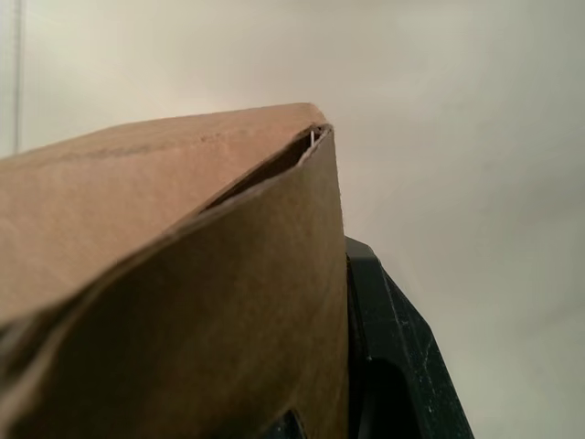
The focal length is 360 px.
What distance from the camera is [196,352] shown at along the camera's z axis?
5.4cm

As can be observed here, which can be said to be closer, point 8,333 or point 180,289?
point 180,289

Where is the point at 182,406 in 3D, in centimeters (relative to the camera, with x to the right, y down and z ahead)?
(-1.6, 2.8, 5.2)

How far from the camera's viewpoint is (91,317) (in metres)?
0.052

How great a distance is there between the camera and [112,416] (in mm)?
49

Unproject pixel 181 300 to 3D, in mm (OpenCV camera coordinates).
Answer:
(-17, 12, 55)

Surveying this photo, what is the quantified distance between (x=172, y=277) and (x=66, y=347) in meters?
0.017

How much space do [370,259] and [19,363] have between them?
69 mm

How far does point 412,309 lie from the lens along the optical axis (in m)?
0.067

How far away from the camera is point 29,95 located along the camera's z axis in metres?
0.227

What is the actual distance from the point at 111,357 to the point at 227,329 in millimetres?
17

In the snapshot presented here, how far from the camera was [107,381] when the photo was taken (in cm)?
5.0

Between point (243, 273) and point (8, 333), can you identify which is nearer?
point (243, 273)

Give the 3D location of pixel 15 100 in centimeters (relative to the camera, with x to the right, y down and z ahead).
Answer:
(-17.7, -7.5, 22.6)

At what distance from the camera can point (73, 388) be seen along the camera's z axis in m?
0.048

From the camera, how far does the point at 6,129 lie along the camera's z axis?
219mm

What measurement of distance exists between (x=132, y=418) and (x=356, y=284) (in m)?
0.043

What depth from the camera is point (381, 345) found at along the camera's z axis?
6.1 centimetres

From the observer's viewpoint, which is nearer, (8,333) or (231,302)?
(231,302)
